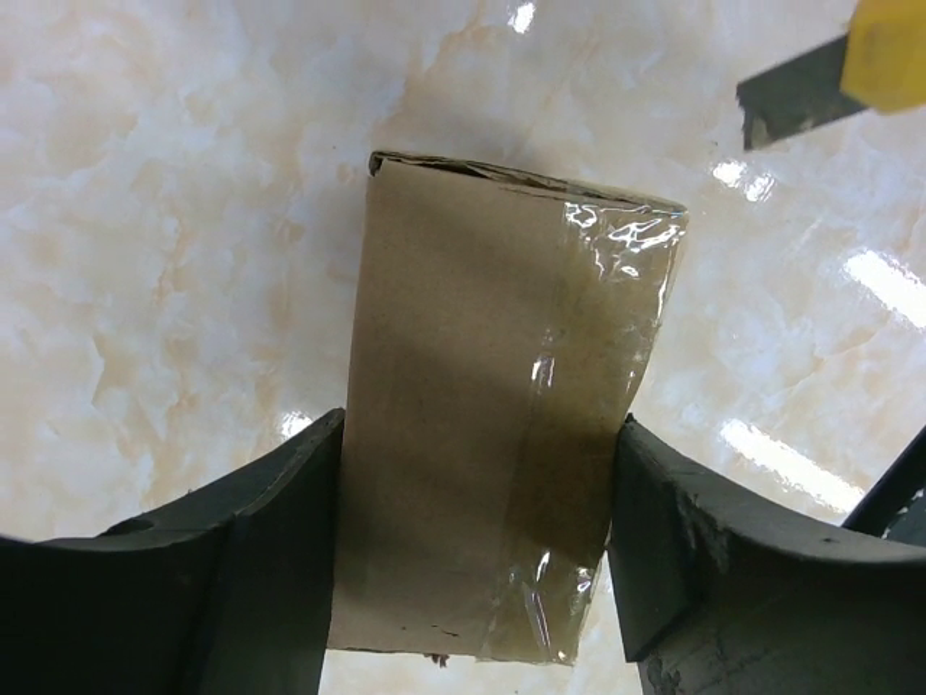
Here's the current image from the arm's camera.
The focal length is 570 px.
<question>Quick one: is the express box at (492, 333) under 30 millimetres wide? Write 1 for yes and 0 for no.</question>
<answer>0</answer>
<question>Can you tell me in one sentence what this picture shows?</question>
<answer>A brown cardboard box with shiny clear tape along one side sits between two black gripper fingers above a glossy, marble-patterned surface, with part of a yellow and grey object at the top right.</answer>
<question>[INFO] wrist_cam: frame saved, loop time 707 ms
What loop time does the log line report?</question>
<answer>707 ms</answer>
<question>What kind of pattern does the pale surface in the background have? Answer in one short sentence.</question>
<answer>It has a marble-like pattern with cream and tan veining.</answer>
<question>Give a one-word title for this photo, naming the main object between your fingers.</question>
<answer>Box</answer>
